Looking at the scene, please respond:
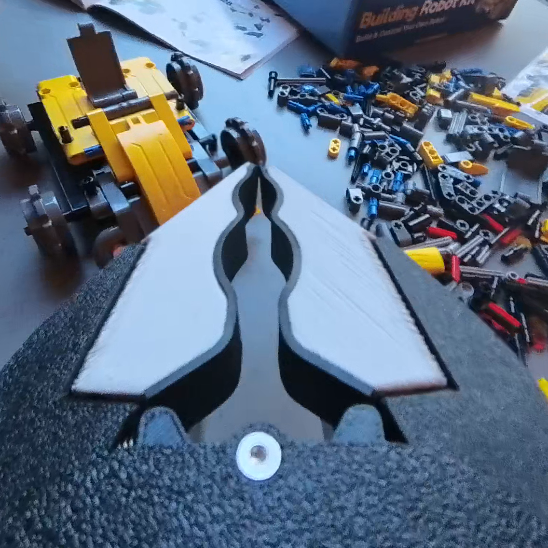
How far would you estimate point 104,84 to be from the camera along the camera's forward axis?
0.694 ft

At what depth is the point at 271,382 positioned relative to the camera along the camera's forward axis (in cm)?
18.5

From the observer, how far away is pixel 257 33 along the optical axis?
331mm

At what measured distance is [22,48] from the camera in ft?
0.96

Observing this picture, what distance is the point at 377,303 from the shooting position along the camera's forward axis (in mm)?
83

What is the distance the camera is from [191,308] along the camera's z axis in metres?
0.08

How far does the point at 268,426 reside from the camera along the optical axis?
0.17m

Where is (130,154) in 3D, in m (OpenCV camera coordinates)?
(-0.068, -0.056, 0.173)

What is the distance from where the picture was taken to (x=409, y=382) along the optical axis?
7.0 centimetres

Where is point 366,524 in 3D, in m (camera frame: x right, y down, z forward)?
(0.011, 0.028, 0.052)

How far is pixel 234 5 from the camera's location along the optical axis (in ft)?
1.15
